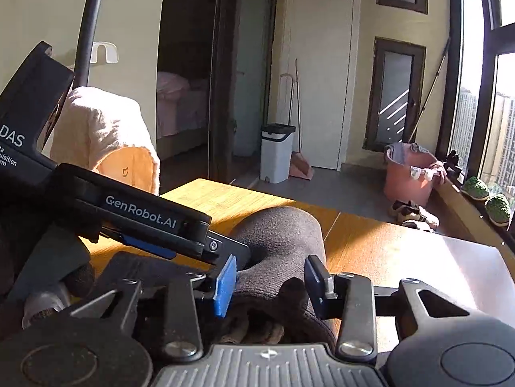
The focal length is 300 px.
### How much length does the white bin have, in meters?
0.43 m

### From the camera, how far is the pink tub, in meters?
1.89 m

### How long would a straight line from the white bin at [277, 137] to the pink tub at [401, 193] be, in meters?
0.93 m

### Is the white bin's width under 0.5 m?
Yes

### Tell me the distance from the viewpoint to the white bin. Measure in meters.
2.04 m

